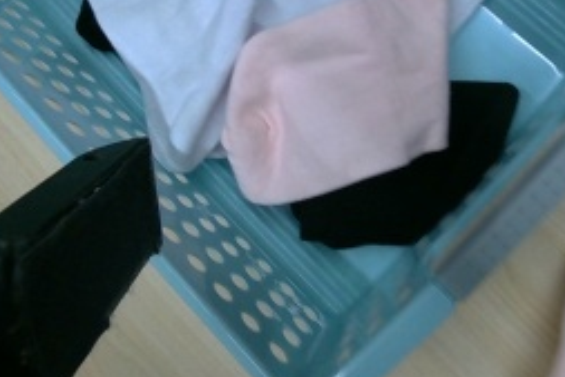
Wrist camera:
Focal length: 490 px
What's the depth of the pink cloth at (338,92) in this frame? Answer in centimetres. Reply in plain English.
The distance from the camera to the pink cloth at (338,92) is 21.9 cm.
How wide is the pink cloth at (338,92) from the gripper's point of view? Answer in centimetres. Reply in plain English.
Edge to edge, the pink cloth at (338,92) spans 7.8 cm.
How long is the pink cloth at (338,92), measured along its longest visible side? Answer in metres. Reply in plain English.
The real-world length of the pink cloth at (338,92) comes to approximately 0.114 m.
